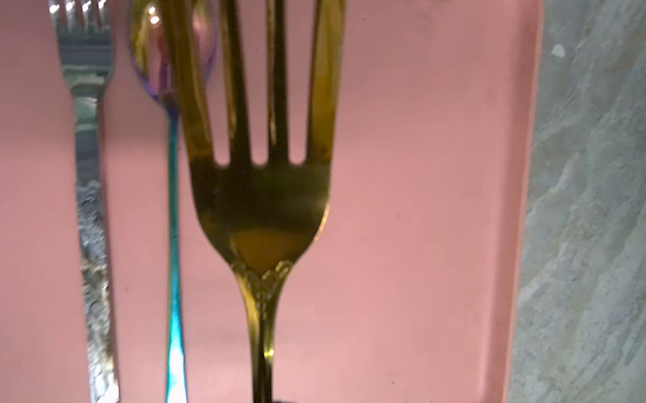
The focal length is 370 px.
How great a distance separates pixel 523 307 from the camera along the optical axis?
0.254m

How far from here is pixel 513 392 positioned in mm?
258

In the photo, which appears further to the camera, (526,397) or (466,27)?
(526,397)

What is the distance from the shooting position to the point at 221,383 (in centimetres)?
19.7

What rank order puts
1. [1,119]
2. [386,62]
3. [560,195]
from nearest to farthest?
[1,119], [386,62], [560,195]

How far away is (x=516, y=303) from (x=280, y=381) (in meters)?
0.149

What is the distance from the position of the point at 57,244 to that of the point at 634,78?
13.65 inches

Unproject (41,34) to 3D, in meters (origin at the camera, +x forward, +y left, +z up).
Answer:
(0.155, 0.131, 0.073)

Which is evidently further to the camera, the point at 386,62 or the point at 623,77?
the point at 623,77

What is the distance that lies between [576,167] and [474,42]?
0.100 m

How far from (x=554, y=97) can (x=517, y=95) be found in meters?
0.029

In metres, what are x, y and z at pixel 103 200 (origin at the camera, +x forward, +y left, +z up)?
(0.170, 0.110, 0.000)

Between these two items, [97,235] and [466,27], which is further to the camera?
[466,27]

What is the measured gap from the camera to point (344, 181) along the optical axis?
0.691 feet

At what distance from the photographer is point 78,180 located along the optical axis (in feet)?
0.534

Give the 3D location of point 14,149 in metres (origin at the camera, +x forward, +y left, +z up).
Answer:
(0.156, 0.147, 0.023)

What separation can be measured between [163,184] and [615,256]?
28.3 centimetres

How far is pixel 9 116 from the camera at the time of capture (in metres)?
0.154

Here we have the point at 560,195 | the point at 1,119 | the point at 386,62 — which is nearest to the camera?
the point at 1,119

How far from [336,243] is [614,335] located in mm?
201

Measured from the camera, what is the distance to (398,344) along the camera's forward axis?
0.229 metres

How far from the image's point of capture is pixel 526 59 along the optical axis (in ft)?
0.772

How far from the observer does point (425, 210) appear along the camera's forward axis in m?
0.228
